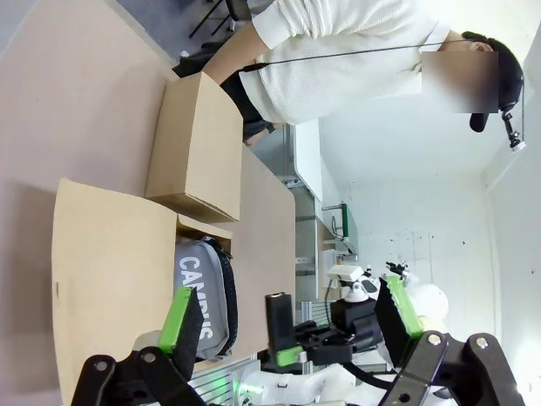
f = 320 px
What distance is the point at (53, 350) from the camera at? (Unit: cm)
29.8 centimeters

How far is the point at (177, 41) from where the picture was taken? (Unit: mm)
1913 millimeters

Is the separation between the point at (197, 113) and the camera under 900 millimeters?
yes

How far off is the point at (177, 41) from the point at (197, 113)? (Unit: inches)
69.6 inches

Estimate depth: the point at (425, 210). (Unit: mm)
3392 millimeters

